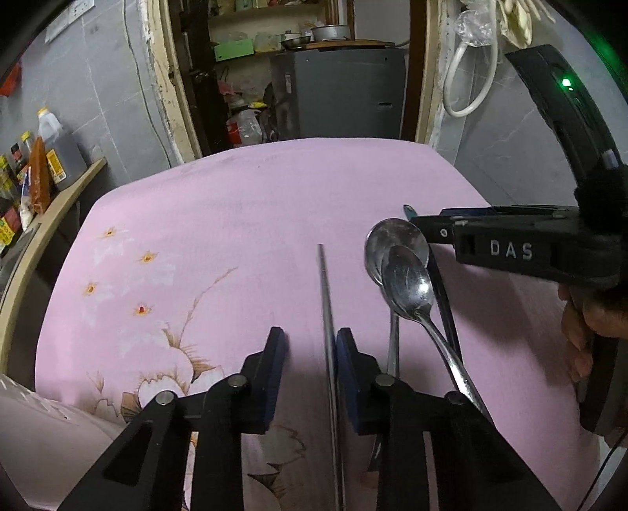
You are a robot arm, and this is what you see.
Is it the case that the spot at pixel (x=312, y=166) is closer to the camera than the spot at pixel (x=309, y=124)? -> yes
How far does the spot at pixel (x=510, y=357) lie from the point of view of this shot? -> 104 mm
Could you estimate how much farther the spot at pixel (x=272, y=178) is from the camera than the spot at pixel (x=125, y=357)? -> 91 mm
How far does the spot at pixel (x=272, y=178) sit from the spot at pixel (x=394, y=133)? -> 1011 mm
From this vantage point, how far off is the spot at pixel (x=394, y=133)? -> 931 mm
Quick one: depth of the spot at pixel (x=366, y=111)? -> 823 mm
